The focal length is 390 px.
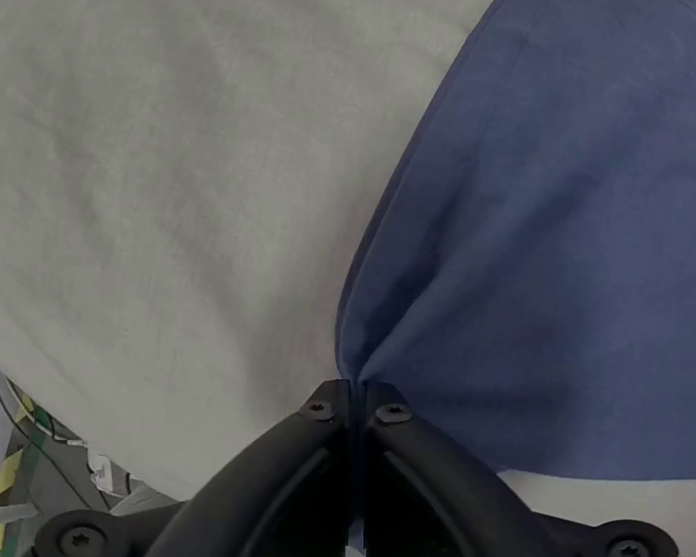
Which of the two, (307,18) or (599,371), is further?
(307,18)

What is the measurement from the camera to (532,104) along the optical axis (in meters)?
0.136

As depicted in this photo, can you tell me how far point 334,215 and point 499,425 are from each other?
9.0 cm

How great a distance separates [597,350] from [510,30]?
14.6 centimetres

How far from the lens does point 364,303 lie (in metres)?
0.123

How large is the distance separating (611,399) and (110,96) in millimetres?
248

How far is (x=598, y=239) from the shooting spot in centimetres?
12.6

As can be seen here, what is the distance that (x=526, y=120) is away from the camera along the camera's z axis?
0.441 feet

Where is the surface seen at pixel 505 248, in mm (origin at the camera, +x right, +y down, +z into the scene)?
(53, -9, 124)

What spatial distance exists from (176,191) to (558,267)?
14.1 cm

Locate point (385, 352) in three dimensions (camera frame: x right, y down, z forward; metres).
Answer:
(0.011, 0.023, 0.120)

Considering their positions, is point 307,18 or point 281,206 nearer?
point 281,206

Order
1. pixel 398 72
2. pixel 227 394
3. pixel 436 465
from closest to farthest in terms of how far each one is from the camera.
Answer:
pixel 436 465 < pixel 227 394 < pixel 398 72

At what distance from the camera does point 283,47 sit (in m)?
0.152

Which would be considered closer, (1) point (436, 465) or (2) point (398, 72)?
(1) point (436, 465)

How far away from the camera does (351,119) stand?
0.459 feet

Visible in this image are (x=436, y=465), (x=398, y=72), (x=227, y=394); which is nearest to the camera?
(x=436, y=465)

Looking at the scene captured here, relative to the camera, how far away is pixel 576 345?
122mm

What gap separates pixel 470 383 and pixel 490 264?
0.040 meters

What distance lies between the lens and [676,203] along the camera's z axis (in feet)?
0.413

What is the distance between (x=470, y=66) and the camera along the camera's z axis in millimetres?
143

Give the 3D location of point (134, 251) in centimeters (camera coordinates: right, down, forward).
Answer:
(-7.7, -0.7, 12.9)

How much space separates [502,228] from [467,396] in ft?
0.186
